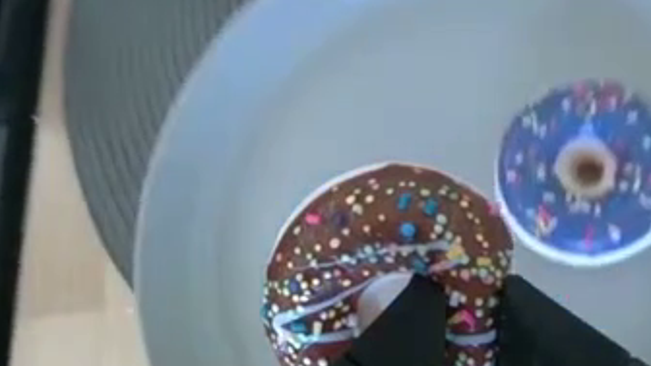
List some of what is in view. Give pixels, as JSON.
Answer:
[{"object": "tiny brown sprinkled donut", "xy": [374, 297]}]

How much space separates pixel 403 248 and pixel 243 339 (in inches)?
4.46

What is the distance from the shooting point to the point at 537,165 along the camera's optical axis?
0.535 ft

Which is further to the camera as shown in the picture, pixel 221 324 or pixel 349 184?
pixel 221 324

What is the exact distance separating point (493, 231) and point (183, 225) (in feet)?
0.442

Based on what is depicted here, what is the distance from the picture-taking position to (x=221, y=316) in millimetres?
207

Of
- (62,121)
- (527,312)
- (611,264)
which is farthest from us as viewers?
(62,121)

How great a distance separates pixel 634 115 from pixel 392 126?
7.7 cm

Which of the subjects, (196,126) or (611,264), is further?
(196,126)

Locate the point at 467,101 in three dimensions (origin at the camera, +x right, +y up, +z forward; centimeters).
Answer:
(4.5, 2.6, 19.5)

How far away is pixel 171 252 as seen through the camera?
0.212 metres

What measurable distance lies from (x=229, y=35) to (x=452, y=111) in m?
0.079

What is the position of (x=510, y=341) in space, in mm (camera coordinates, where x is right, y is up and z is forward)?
(27, -23, 87)

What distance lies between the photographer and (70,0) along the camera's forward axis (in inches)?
11.78

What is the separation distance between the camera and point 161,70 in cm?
26.3

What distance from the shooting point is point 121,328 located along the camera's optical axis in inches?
9.37

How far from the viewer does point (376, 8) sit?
0.218m

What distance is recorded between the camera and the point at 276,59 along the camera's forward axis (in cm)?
22.4
